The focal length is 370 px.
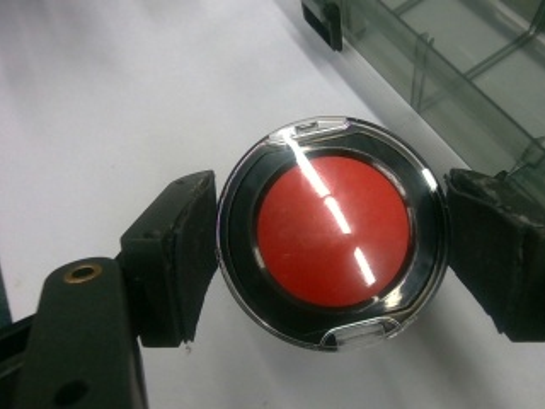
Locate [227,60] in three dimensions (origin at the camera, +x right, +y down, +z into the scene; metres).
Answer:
(-0.022, -0.073, 0.189)

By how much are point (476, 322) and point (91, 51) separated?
0.779 ft

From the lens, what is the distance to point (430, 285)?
0.083 meters

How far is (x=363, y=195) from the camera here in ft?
0.282

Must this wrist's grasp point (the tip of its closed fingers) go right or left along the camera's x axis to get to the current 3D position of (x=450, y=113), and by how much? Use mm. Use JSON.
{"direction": "right", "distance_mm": 41}

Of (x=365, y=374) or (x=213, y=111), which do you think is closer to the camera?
(x=365, y=374)

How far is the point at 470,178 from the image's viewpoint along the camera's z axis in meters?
0.085

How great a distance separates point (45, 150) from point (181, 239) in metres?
0.168

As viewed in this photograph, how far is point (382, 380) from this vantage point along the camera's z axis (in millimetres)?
120

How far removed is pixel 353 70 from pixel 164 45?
0.107 m

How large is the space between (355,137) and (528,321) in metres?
0.053

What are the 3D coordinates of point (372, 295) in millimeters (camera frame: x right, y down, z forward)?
(23, 21, 83)

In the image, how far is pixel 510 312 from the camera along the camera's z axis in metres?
0.069

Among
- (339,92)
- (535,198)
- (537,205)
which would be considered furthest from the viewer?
(339,92)

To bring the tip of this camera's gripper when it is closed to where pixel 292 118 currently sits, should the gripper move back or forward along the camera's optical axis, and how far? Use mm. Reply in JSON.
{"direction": "forward", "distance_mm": 55}

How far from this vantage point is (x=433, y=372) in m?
0.116

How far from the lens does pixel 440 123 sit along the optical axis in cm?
13.2

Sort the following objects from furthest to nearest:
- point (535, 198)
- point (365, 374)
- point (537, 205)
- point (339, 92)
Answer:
point (339, 92), point (365, 374), point (535, 198), point (537, 205)

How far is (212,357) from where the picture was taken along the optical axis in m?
0.140

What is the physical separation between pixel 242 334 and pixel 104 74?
0.162m

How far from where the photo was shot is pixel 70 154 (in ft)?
0.648

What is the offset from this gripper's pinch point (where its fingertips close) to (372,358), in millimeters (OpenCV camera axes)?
(15, 46, 12)

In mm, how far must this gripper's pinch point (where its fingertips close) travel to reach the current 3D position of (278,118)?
74

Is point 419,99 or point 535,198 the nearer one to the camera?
point 535,198

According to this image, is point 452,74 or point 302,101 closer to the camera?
point 452,74

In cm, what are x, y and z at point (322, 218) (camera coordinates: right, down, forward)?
(1.2, 0.3, 8.6)

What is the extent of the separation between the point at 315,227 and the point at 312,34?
0.129m
